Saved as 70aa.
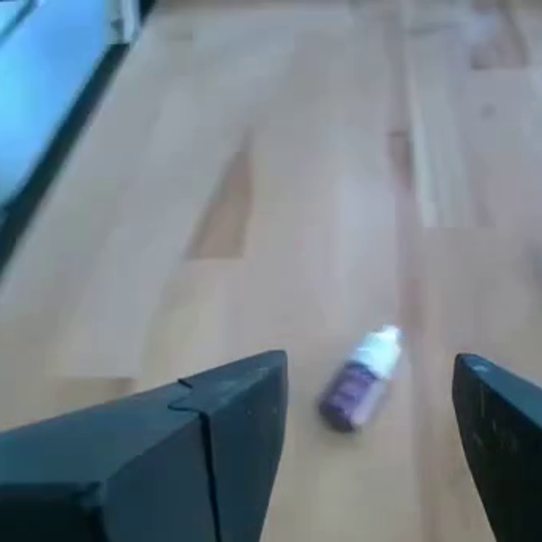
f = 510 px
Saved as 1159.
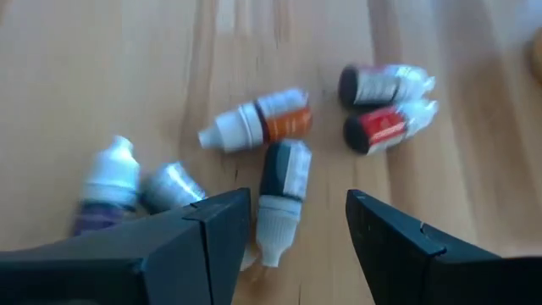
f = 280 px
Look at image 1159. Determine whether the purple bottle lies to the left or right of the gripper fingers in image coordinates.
left
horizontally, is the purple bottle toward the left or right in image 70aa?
right
